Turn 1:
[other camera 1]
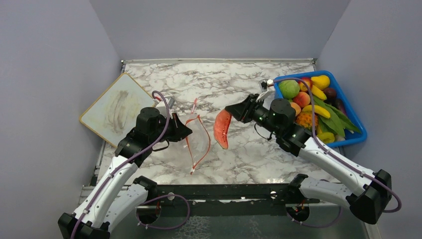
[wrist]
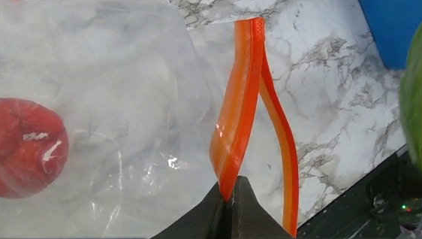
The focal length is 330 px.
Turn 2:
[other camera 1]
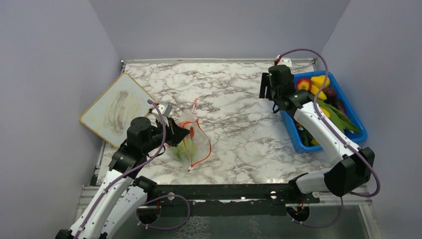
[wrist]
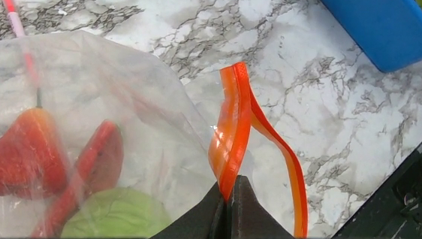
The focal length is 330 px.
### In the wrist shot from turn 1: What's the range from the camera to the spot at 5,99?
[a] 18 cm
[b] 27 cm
[b] 27 cm

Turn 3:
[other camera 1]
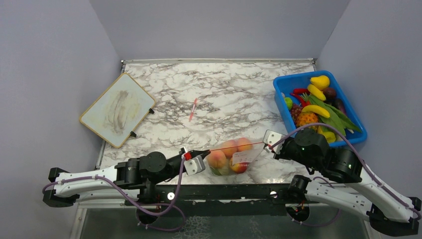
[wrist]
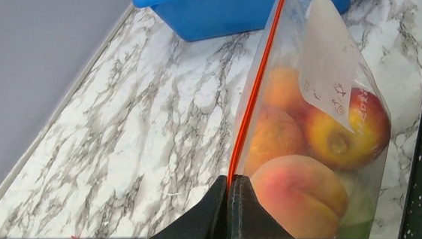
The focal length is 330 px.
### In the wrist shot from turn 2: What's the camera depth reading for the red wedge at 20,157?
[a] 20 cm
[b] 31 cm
[b] 31 cm

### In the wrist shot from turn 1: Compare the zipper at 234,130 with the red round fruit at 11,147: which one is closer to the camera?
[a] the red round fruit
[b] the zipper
[b] the zipper

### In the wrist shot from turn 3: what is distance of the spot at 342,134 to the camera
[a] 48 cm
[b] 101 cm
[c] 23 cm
[c] 23 cm

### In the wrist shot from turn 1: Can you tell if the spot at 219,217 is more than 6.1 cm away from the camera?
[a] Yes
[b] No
[a] Yes

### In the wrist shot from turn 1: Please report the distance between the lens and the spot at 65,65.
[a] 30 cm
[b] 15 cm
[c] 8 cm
[a] 30 cm

